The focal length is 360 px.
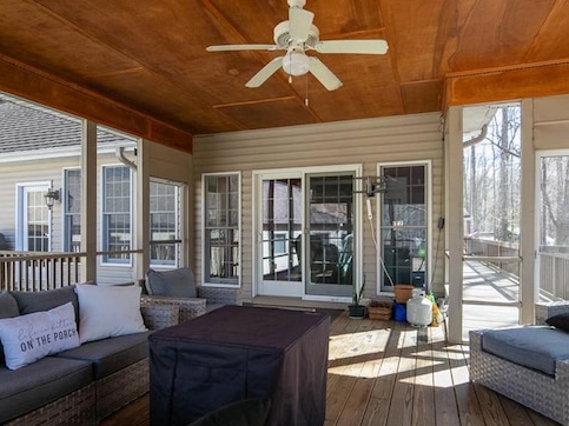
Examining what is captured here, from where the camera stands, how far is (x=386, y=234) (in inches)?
213

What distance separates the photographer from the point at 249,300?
20.0ft

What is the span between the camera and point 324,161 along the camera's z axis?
579 centimetres

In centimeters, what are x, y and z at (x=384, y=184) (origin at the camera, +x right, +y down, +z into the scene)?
(150, -43, 534)

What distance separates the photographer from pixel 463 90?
387 cm

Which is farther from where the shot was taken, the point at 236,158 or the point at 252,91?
the point at 236,158

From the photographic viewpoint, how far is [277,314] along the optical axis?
2316 mm

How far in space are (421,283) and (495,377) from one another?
8.40 ft

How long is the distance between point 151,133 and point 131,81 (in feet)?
4.65

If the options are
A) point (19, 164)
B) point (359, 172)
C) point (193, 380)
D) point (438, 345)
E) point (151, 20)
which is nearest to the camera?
point (193, 380)

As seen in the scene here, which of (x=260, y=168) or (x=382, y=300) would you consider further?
(x=260, y=168)

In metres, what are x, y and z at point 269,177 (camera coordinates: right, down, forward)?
(-0.25, -0.61, 6.23)

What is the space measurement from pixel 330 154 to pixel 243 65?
2.38 m

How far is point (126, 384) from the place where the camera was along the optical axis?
2.70 meters

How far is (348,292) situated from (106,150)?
4.74 metres

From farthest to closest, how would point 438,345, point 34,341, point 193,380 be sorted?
point 438,345 > point 34,341 > point 193,380

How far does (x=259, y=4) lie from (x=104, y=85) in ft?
8.35

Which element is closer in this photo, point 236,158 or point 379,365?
point 379,365

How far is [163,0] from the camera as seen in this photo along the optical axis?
273 cm

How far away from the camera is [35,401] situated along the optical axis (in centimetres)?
212

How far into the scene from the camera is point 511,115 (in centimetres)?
389

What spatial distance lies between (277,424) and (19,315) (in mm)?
2017

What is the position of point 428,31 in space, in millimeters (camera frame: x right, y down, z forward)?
(1228, -1546, 3054)
